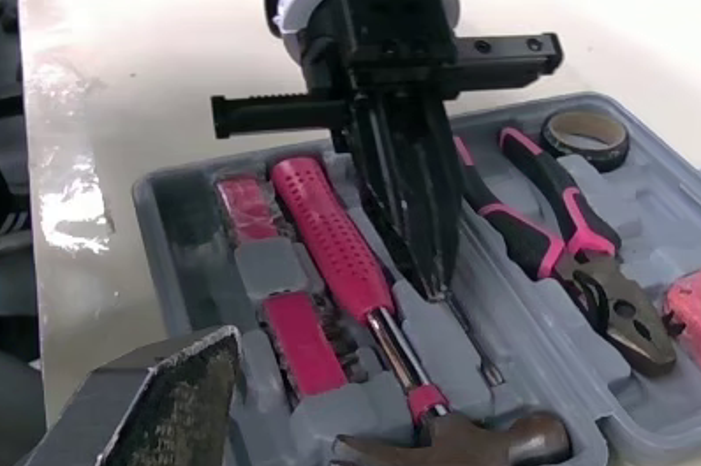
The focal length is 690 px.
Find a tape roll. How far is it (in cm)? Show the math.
Position in the image: (592, 134)
Endpoints: (549, 118), (628, 153)
Apparent size = sqrt((628 - 549)**2 + (153 - 118)**2) = 86 px
True size ~ 4.2 cm
Distance = focal length * true size / apparent size = 690 * 4.2 / 86 = 33.7 cm
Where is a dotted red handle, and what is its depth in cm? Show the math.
Position in the image: (346, 261)
Endpoints: (310, 251), (355, 226)
Apparent size = sqrt((355 - 310)**2 + (251 - 226)**2) = 51 px
True size ~ 2.1 cm
Distance = focal length * true size / apparent size = 690 * 2.1 / 51 = 28.4 cm
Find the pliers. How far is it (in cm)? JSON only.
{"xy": [612, 301], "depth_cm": 25.7}
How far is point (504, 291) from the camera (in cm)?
26.0
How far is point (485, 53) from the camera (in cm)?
22.8
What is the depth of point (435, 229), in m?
0.227
